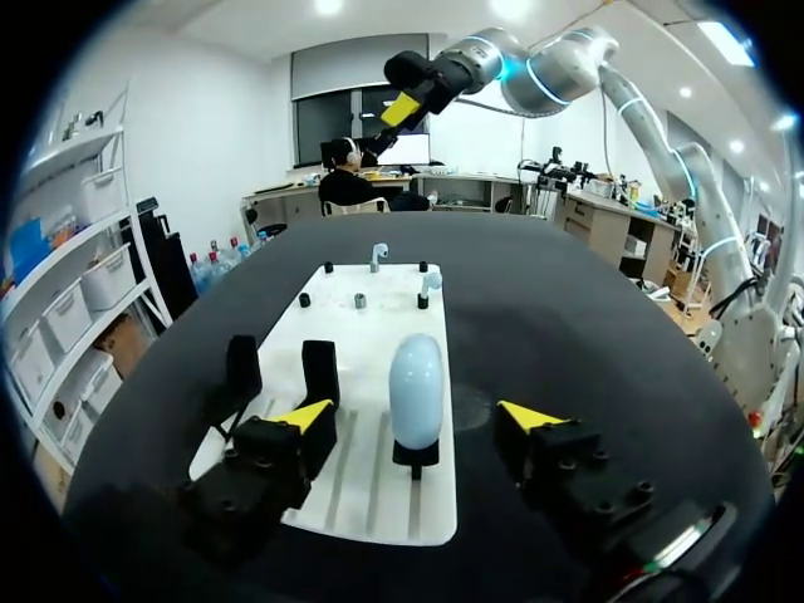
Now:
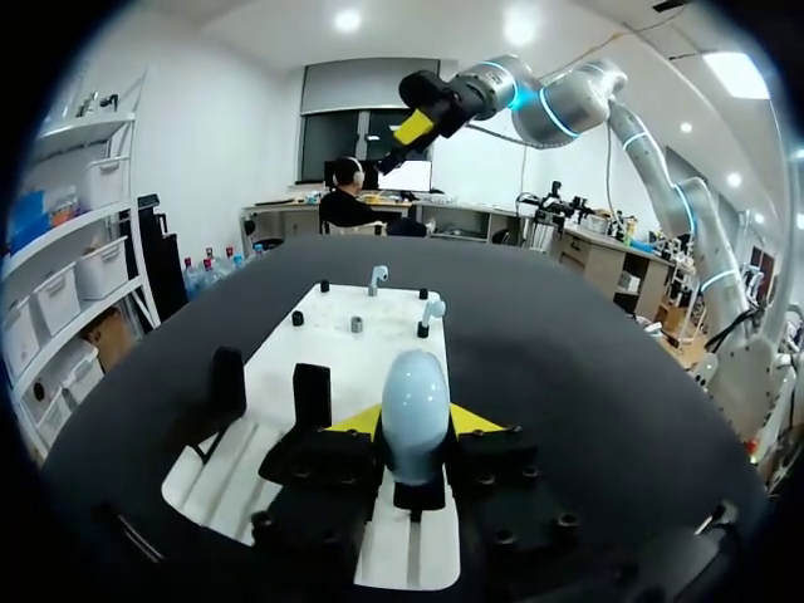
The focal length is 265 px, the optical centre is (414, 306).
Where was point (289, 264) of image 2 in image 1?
[293, 249]
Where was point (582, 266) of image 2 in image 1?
[587, 231]
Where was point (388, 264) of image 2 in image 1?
[388, 242]
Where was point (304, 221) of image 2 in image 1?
[306, 204]
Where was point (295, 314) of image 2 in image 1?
[302, 296]
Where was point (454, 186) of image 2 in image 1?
[454, 157]
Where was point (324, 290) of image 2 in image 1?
[328, 271]
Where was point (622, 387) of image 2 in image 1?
[620, 351]
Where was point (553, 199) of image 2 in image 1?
[554, 164]
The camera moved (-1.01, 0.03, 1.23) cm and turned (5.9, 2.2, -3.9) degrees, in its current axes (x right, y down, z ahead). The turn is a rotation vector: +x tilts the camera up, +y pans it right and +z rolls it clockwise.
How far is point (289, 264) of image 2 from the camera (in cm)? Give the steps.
Same point in image 1: (293, 249)
Lens distortion: too large to triangulate
Estimated depth: about 42.6 cm
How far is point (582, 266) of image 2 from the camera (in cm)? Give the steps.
Same point in image 1: (587, 231)
Lens distortion: too large to triangulate
Estimated depth: about 146.2 cm
